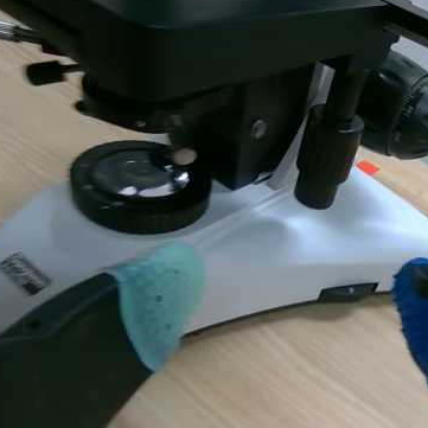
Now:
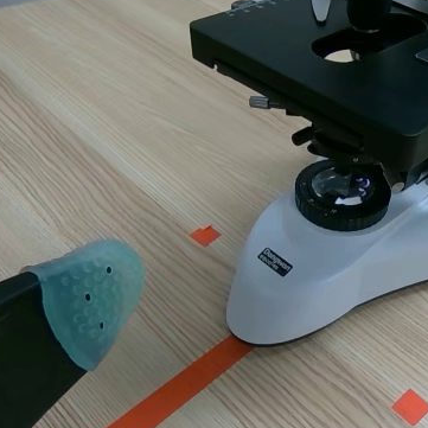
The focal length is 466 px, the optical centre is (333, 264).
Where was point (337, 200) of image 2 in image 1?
[126, 190]
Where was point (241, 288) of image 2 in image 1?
out of view
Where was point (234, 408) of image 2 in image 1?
out of view
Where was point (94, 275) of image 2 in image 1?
on the gripper
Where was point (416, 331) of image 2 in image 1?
[247, 378]
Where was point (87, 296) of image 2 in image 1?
on the gripper
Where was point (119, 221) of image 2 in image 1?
out of view
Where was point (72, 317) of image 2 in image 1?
on the gripper
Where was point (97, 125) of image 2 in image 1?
out of view
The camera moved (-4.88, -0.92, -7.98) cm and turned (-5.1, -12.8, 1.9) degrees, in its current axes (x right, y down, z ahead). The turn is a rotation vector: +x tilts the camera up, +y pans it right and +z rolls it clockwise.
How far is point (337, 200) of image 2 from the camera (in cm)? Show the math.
Match in image 1: (126, 190)
Lens distortion: small
Without the rotation = (126, 190) rotated by (5.1, 12.8, -1.9) degrees = (236, 158)
Disparity in x = 236 − 337 = -101 px
Pixels from centre = 236 − 333 = -97 px
Depth = (focal length × move right − pixels from centre × move ahead) / disparity = (466 × (-4.88) − (-97) × (-7.98)) / (-101) = (-2274.08 − 774.06) / (-101) = -3048.14 / (-101) = 30.2 cm
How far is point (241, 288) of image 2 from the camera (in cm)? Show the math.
Match in image 1: out of view, so can't triangulate
Depth ≈ 30.7 cm
